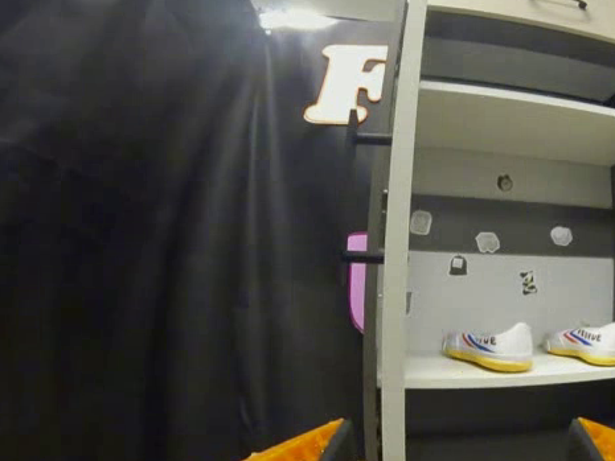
closest to cam between point column 427, row 436 and point column 312, row 41?
Point column 427, row 436 sits closer.
At what distance from the camera does point column 565, row 418 appear? In centimetres, please.
Estimated at 63.3 cm.
What distance separates point column 602, row 143 from the camera? In centimetres, please.
It's roughly 61.2 cm from the lens.
Depth check: which is nearer the camera, point column 187, row 81 or point column 131, row 407?
point column 131, row 407
What distance separates point column 228, row 81 from the camera? In centimetres, please.
Point column 228, row 81 sits about 105.7 cm away.
